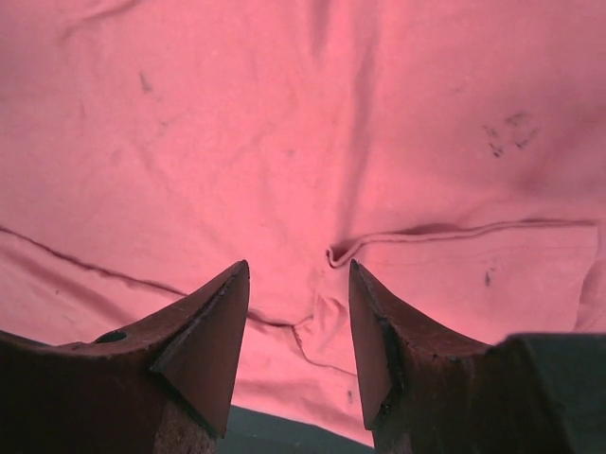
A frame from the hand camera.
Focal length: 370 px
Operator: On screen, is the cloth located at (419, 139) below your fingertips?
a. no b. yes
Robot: a
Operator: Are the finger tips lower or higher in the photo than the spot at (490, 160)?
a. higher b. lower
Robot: b
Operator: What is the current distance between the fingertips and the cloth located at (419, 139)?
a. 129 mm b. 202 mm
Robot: a
